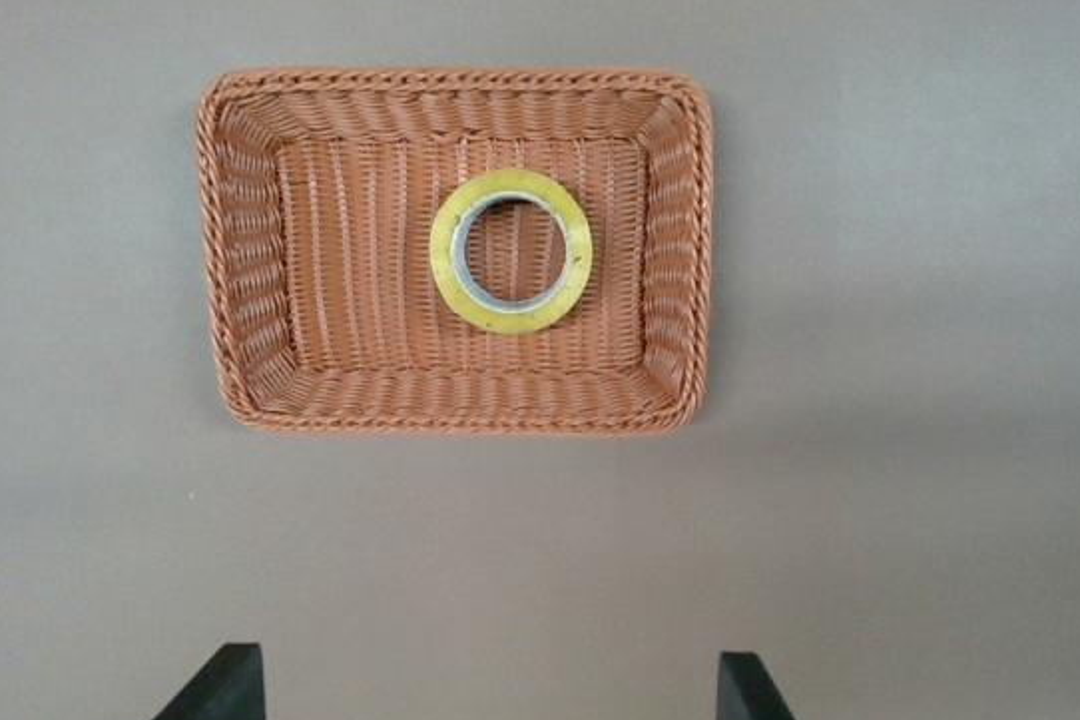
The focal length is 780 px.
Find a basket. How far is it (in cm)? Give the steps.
Location: (327, 164)
Endpoints: (206, 247), (710, 253)
Apparent size = √((710 - 206)² + (253 - 247)²) = 504 px
Physical size ≈ 34.5 cm
Distance from the camera = focal length · physical size / apparent size = 780 · 34.5 / 504 = 53.4 cm
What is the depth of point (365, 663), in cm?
65.1
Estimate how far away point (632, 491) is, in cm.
62.3
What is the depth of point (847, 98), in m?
0.565
